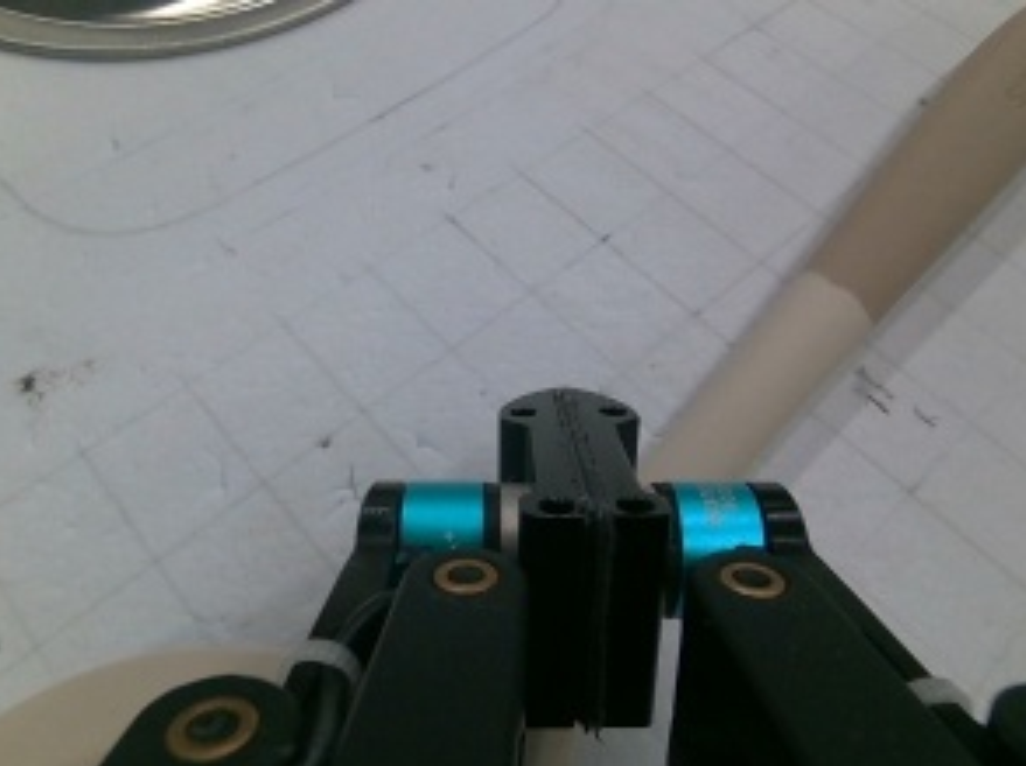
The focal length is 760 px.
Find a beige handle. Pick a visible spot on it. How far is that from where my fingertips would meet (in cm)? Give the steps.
Where the fingertips would meet: at (551, 469), depth ≈ 11.4 cm
Beige handle: at (999, 110), depth ≈ 16.0 cm
Forward = object depth − fingertip depth = 16.0 − 11.4 = 4.6 cm
Right of the fingertips ≈ 9.9 cm
Down from the fingertips ≈ -7.3 cm
Distance = √(forward² + right² + down²) = √(4.6² + 9.9² + (-7.3)²) = 13.1 cm
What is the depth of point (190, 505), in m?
0.122
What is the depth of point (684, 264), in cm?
14.8
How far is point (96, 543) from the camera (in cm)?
11.8
